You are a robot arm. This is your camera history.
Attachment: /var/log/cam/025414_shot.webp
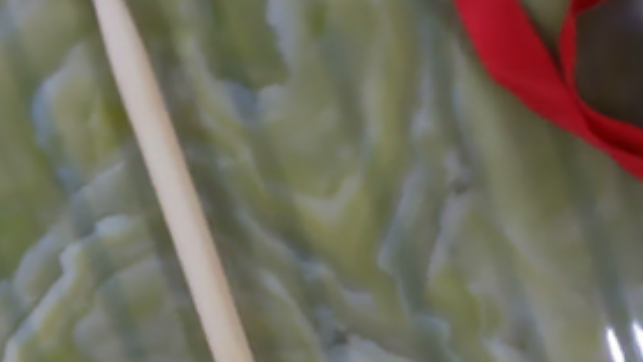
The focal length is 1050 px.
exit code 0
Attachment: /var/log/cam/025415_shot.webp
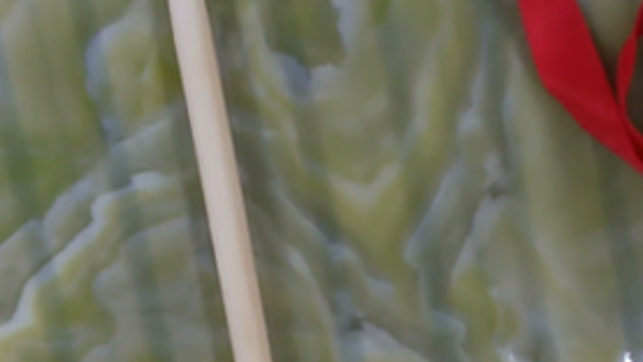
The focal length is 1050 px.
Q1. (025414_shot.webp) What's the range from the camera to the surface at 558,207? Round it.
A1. 43 cm.

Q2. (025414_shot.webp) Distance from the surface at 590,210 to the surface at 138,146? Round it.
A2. 19 cm.

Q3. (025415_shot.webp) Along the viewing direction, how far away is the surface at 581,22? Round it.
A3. 42 cm.

